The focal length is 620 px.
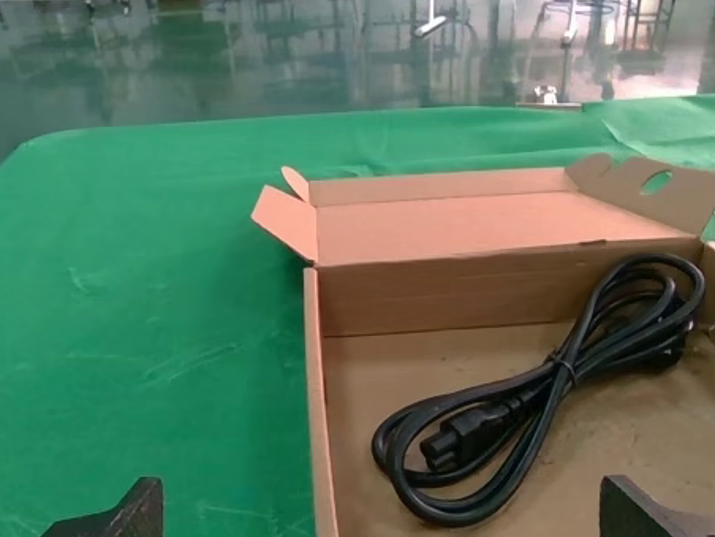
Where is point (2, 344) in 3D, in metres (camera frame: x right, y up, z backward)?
(-0.232, -0.050, -0.403)

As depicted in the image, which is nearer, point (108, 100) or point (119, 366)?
point (119, 366)

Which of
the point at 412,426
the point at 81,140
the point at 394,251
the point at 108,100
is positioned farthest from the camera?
the point at 108,100

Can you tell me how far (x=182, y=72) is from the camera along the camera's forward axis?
3.275 metres

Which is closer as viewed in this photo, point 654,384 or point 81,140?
point 654,384

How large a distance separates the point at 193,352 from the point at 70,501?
0.119 meters

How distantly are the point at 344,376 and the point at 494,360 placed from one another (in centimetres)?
9.0

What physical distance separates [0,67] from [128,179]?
3632 millimetres

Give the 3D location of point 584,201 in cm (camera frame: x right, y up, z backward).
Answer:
(18.1, 5.3, -49.5)

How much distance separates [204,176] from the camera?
0.622 meters

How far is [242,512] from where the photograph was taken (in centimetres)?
28.6

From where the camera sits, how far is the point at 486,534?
274 mm

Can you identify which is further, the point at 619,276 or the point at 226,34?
the point at 226,34

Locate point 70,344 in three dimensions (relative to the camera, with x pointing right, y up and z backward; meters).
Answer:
(-0.186, -0.049, -0.401)

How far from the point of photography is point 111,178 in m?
0.628

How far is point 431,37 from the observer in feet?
11.850

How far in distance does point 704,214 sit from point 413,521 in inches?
10.82

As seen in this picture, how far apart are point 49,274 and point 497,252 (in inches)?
13.41

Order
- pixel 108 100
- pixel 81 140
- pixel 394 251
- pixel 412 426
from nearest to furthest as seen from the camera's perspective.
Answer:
1. pixel 412 426
2. pixel 394 251
3. pixel 81 140
4. pixel 108 100

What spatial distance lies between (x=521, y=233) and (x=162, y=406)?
26.3 centimetres

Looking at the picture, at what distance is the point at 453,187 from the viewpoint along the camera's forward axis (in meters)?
0.532

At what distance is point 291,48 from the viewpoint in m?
3.539

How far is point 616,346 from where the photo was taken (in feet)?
1.137
